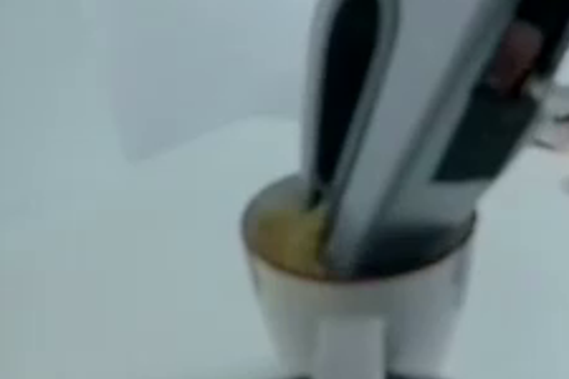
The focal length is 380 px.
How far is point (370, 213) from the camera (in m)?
0.102
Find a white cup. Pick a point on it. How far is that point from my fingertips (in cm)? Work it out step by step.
Where the fingertips would meet: at (367, 361), depth ≈ 11.0 cm
White cup: at (416, 304), depth ≈ 9.3 cm
Ahead = object depth - fingertip depth = 9.3 - 11.0 = -1.7 cm
Right of the fingertips ≈ 1.1 cm
Down from the fingertips ≈ -2.3 cm
Distance = √(ahead² + right² + down²) = √((-1.7)² + 1.1² + (-2.3)²) = 3.1 cm
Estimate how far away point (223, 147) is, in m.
0.498
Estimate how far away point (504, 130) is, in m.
0.091
